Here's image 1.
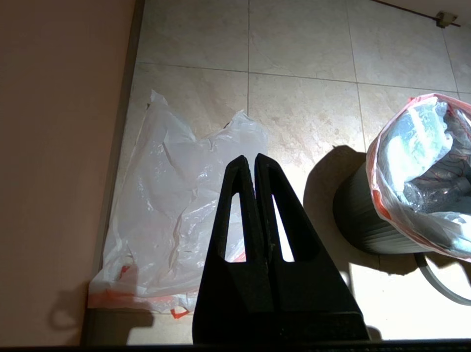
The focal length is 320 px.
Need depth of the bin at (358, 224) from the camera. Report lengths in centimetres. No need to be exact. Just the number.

66

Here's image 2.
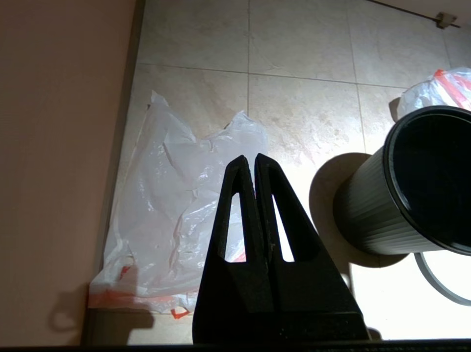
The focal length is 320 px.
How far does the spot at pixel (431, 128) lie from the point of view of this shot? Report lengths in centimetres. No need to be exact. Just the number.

61

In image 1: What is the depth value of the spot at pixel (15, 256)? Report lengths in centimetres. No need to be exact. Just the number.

30

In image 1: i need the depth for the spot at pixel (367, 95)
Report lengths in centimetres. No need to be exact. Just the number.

90

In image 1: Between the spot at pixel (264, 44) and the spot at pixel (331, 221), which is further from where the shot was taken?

spot at pixel (264, 44)

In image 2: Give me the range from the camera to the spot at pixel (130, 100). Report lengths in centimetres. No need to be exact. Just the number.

76

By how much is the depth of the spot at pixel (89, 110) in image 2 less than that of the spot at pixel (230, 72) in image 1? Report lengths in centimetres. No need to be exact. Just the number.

37

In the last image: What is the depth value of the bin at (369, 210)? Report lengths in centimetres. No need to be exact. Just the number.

59

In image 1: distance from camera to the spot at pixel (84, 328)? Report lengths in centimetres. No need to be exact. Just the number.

55

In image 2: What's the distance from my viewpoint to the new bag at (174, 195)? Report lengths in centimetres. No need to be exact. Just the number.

54

